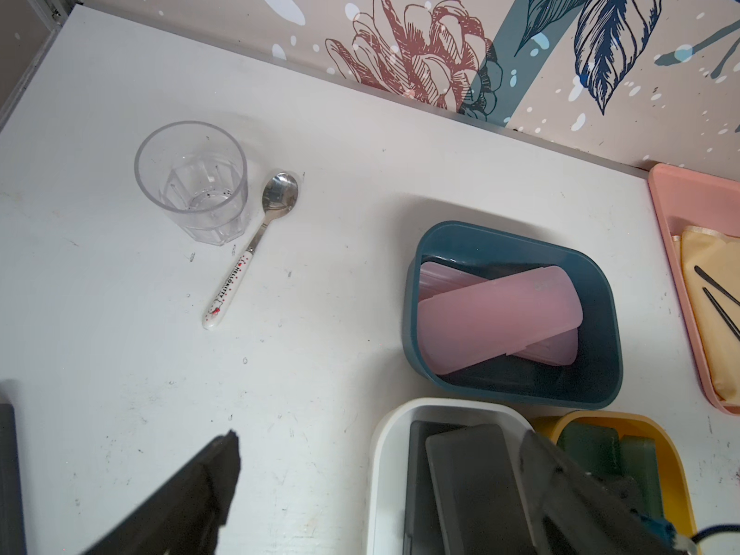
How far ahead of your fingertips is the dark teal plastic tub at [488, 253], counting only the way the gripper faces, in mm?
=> 287 millimeters
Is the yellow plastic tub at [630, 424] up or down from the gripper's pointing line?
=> down
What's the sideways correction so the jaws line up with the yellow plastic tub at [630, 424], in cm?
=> right by 26.9 centimeters
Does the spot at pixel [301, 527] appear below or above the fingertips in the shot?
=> below
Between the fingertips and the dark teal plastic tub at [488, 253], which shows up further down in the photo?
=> the fingertips
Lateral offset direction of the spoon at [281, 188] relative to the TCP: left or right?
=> left
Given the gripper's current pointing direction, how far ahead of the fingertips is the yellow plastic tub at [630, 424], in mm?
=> 166 millimeters
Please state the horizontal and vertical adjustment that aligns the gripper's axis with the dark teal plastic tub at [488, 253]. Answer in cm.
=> right by 13.3 centimeters, then down by 6.6 centimeters
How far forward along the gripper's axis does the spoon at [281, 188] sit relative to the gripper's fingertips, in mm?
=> 286 millimeters
